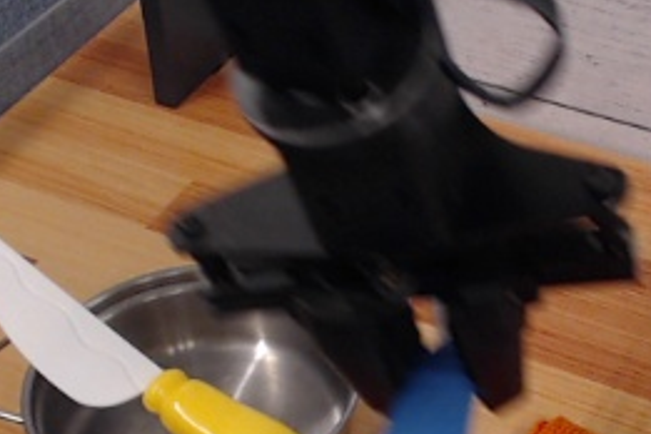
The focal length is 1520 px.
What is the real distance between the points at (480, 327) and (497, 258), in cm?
1.8
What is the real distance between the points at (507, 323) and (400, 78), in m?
0.073
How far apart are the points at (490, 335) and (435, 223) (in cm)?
3.7
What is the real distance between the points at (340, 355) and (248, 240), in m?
0.038
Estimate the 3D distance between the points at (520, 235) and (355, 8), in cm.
8.3
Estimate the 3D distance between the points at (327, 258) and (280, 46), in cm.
7.0
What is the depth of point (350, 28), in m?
0.269
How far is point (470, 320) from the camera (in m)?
0.337
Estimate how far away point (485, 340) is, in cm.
34.3
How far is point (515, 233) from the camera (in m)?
0.336
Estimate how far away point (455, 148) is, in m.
0.332
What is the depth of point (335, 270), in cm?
33.9
